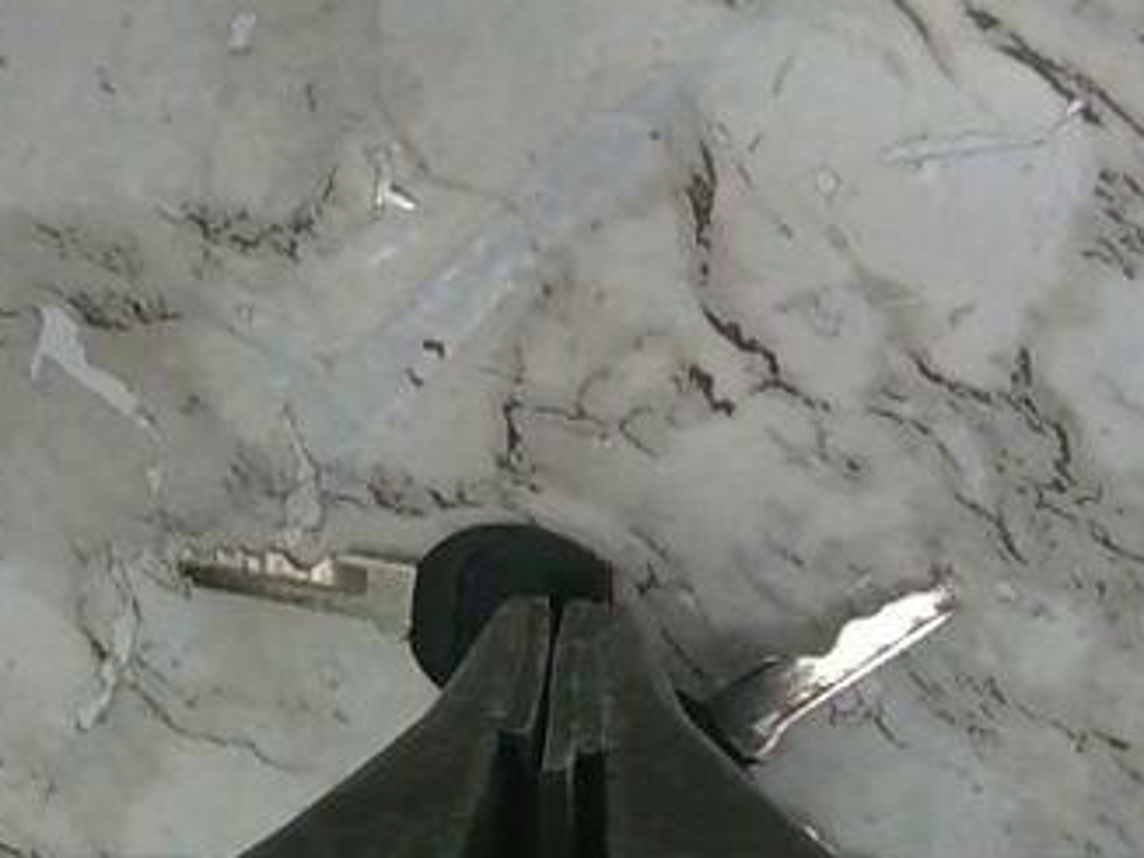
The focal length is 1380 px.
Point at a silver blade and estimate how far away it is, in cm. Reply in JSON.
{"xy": [358, 586], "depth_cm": 16.5}
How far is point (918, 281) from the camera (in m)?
0.144
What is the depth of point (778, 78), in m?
0.140
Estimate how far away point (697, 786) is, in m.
0.091
